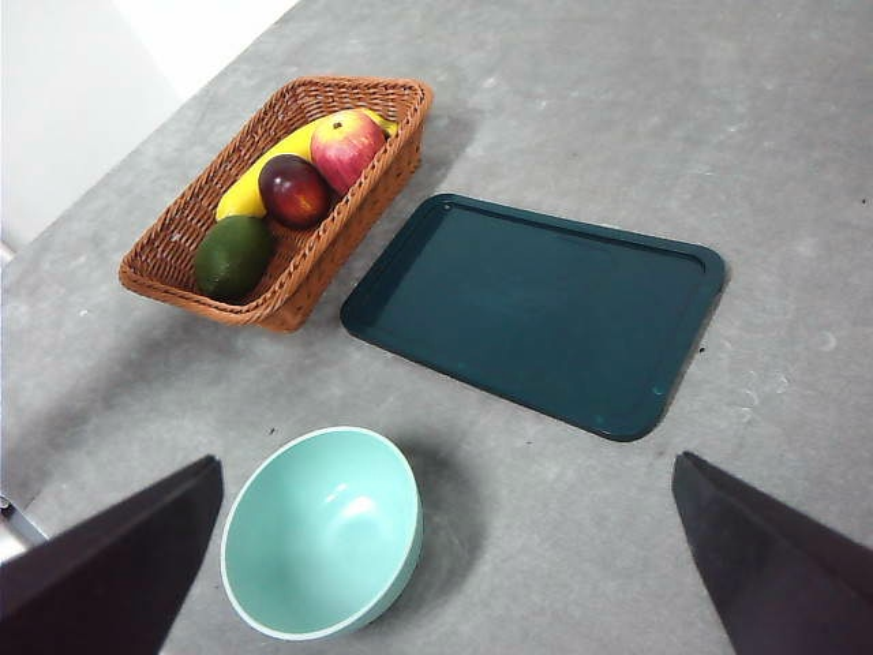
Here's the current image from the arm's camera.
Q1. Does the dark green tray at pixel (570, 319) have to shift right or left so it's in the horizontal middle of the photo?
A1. Left

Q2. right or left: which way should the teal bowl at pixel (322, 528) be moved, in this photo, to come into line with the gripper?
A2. Right

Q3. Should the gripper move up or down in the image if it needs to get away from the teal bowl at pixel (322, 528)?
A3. Up

